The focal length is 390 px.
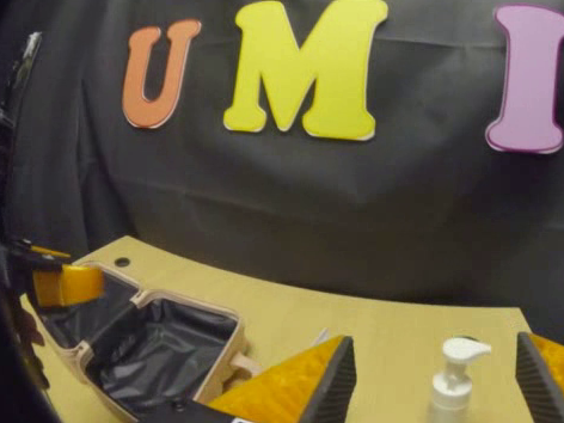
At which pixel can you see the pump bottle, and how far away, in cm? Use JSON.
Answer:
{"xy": [449, 393], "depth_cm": 32.2}

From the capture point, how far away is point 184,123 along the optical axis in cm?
92.0

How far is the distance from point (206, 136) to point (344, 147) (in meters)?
0.35

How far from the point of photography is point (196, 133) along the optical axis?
900 millimetres

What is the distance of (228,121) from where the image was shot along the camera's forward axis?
82.7cm

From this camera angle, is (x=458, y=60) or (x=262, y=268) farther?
(x=262, y=268)

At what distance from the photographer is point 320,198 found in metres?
0.77

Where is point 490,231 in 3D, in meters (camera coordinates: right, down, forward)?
(0.404, 0.052, 0.658)

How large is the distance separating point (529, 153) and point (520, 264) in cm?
27.1

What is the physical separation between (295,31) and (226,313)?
63.9 cm

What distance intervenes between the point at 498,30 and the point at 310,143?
45.6 centimetres

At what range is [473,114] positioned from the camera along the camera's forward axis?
23.24 inches

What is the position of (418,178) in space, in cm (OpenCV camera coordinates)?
(25.5, -6.9, 66.7)

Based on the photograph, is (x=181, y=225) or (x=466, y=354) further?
(x=181, y=225)

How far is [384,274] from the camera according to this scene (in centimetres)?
77.8

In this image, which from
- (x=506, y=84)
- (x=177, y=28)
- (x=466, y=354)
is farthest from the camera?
(x=177, y=28)

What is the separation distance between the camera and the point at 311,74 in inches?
28.47

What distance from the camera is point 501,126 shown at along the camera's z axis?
1.889 feet
